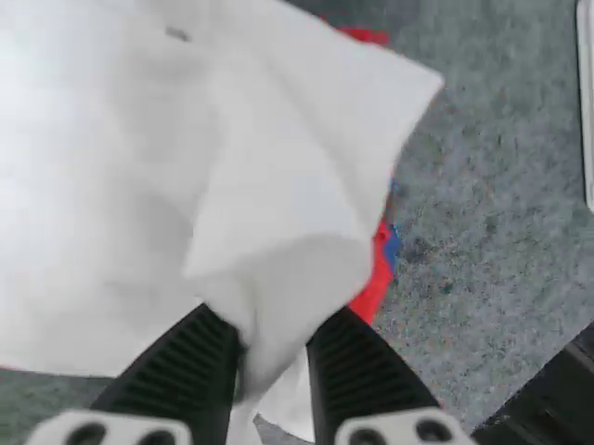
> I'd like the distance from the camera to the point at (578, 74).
19.3 cm.
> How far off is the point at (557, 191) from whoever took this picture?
20.7 cm.
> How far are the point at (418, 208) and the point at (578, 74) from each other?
9.4 cm.
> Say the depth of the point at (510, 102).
19.5 cm.
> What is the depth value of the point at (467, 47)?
18.8 cm.
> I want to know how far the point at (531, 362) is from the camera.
22.8 cm.
